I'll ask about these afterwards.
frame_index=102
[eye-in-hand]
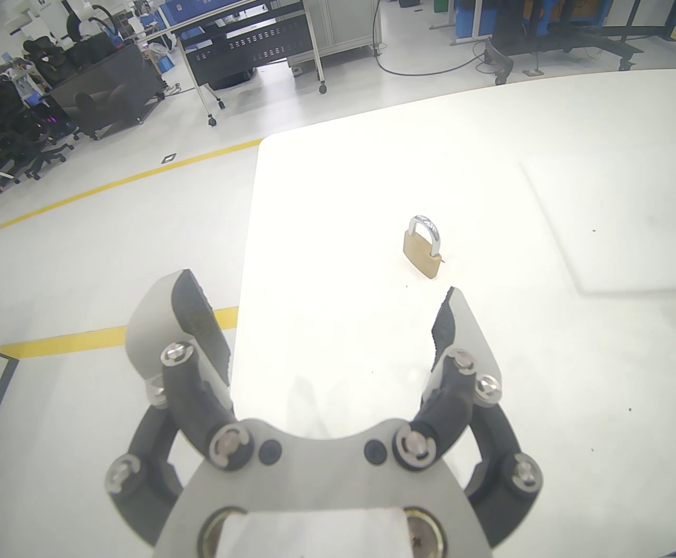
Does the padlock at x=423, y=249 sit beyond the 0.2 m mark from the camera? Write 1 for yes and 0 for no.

1

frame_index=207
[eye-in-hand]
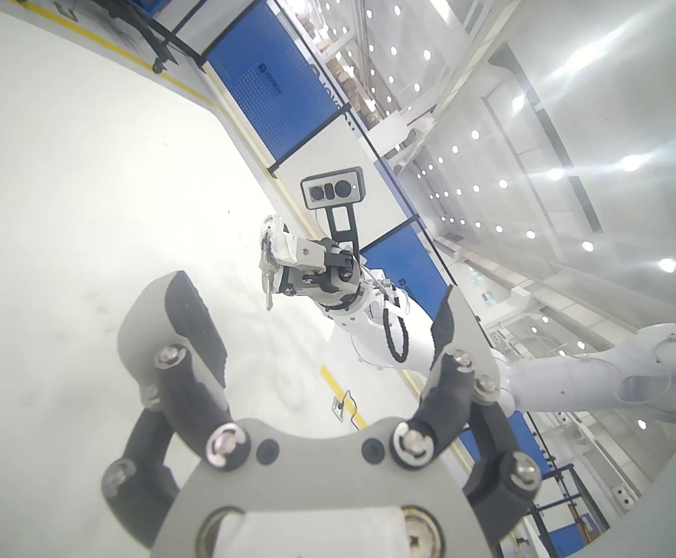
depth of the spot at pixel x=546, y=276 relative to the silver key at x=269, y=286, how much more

About 5.05 m.

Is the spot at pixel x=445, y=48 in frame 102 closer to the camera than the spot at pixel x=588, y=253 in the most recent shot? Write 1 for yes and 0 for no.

1

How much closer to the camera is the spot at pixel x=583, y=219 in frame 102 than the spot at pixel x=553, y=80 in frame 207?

2.77 m.

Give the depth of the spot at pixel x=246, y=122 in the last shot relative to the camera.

About 2.96 m.

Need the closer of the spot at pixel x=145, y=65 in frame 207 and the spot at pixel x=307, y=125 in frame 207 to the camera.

The spot at pixel x=145, y=65 in frame 207.

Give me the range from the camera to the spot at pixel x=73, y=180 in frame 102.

About 2.40 m.

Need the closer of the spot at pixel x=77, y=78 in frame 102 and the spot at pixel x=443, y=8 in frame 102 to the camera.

The spot at pixel x=77, y=78 in frame 102.

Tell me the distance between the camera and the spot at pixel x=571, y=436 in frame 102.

About 0.17 m.

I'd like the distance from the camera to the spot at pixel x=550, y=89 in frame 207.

About 3.14 m.

